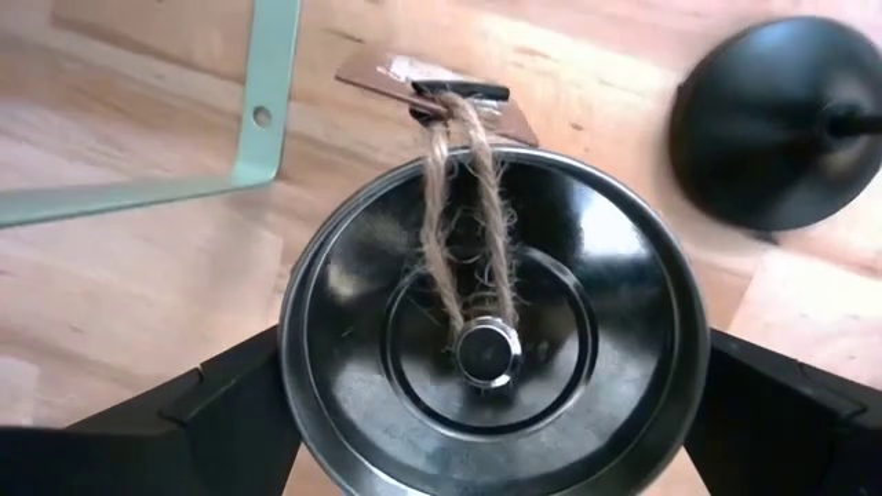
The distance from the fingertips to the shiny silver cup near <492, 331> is 3.1 cm.
